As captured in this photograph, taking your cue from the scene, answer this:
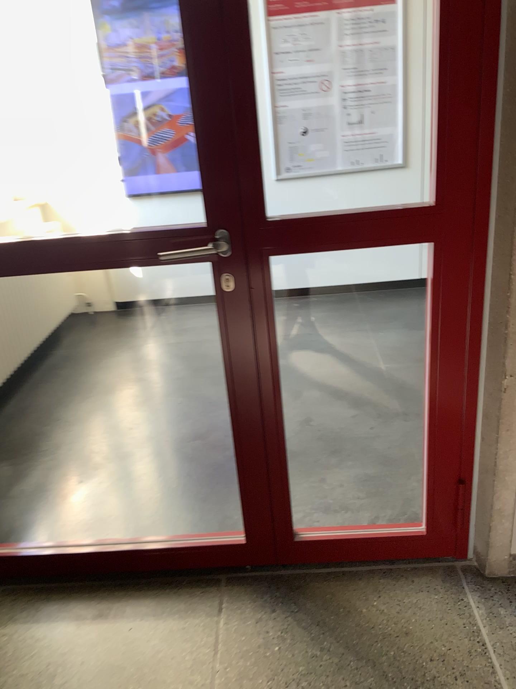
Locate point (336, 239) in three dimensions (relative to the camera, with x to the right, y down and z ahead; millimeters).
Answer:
(190, -253, 1417)

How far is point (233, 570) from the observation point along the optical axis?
1834 mm

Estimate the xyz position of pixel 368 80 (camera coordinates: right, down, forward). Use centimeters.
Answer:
(70, -168, 369)

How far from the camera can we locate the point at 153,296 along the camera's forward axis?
4312 millimetres

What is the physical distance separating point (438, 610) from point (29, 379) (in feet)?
8.36

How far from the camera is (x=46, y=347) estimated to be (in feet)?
12.0

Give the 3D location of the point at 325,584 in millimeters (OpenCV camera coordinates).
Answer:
(202, 736, 1755)

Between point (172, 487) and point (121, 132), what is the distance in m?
2.62

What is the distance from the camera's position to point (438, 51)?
1250mm

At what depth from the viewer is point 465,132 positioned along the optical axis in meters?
1.32

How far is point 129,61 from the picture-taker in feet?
12.1

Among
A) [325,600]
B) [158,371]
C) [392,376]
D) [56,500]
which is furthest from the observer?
[158,371]

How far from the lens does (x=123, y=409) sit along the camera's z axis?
2.89 meters

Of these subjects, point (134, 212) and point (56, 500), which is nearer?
point (56, 500)

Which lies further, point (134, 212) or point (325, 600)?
point (134, 212)

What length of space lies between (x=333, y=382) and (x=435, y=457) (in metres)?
1.32

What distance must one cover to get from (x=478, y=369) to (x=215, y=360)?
2.05 metres

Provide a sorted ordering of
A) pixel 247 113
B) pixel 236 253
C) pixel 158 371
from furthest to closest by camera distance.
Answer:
pixel 158 371 → pixel 236 253 → pixel 247 113

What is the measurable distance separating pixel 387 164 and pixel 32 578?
3254mm

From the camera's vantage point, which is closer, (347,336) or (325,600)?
(325,600)

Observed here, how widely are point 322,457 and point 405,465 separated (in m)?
0.33

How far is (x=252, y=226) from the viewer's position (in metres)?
1.41

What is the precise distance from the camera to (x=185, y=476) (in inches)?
91.3
